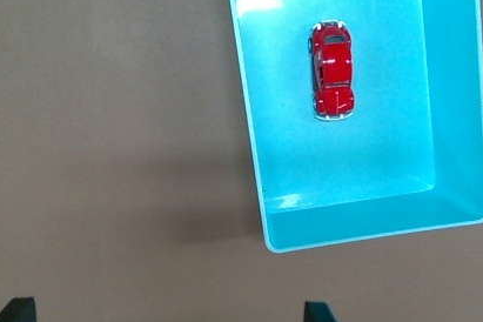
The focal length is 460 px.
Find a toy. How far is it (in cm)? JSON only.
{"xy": [331, 71], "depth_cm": 51.5}
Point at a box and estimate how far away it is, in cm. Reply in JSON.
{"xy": [454, 62], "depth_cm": 49.5}
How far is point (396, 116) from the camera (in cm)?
55.8
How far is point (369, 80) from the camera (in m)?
0.552
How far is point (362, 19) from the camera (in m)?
0.541
